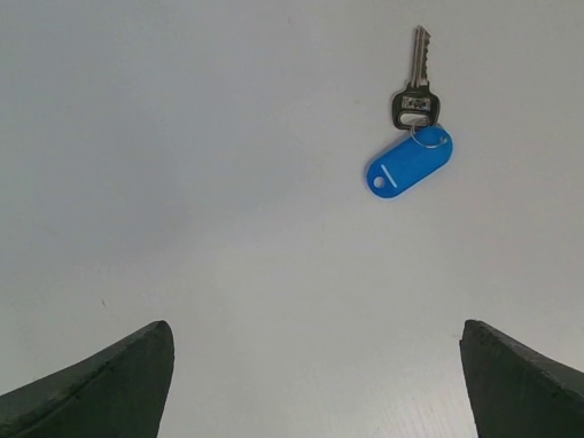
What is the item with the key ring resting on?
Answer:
It is resting on a plain, pale surface.
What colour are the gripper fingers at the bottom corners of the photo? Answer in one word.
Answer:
Black
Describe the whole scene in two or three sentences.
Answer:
A single key with a blue plastic tag attached by a metal ring lies on a plain, pale surface. Two dark gripper fingers reach in from the lower left and lower right corners. The rest of the surface is mostly empty.
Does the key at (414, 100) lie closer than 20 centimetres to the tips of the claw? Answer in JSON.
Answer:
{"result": true}
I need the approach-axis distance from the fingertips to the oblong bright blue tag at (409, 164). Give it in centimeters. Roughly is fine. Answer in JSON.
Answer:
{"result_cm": 12}
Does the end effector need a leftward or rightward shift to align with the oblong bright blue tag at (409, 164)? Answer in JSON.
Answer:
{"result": "right"}
